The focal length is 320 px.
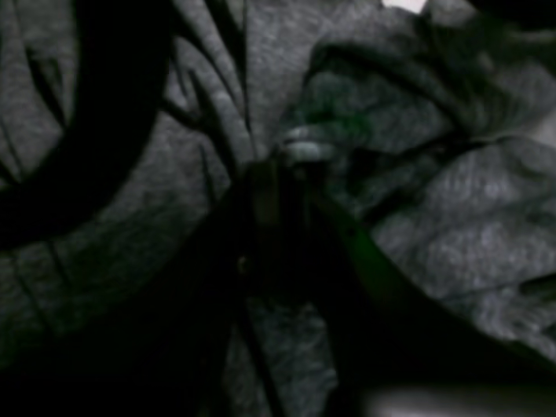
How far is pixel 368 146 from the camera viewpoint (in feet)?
0.389

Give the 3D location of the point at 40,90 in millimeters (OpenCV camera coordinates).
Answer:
(-88, -44, 118)

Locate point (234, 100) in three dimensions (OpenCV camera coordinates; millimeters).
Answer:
(-16, -40, 119)

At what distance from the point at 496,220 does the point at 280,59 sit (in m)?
0.102

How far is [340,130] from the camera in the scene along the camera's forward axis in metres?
0.118

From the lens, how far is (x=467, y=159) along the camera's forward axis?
0.119m

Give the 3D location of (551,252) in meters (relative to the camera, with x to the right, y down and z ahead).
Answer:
(0.101, 0.016, 0.116)

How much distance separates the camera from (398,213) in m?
0.116

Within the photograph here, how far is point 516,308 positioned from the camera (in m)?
0.116

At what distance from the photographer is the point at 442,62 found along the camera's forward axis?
12.4 cm

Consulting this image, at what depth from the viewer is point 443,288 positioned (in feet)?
0.363

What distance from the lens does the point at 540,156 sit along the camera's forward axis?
0.123 meters

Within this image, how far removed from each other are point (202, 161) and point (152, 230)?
30 millimetres

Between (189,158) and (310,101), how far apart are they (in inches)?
1.98

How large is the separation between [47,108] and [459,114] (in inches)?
6.10

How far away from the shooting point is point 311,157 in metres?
0.116

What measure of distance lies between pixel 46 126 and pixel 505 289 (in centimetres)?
17.7

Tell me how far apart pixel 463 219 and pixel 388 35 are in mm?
77
